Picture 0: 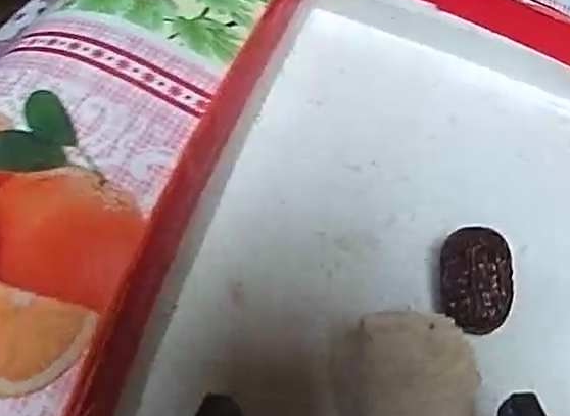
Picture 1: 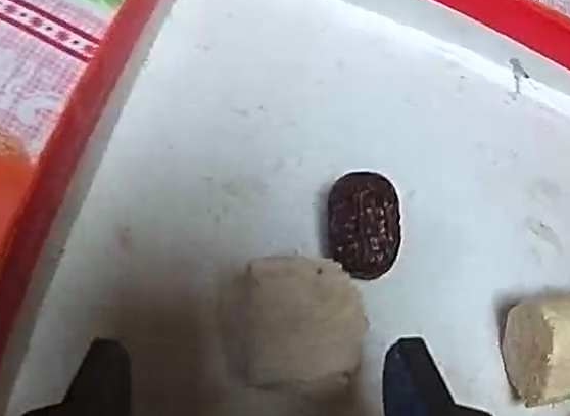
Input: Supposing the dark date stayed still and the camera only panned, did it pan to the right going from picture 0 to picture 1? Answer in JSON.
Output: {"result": "yes"}
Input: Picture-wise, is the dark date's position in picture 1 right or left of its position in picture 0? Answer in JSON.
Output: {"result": "left"}
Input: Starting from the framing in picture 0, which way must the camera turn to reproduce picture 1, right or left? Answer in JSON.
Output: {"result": "right"}
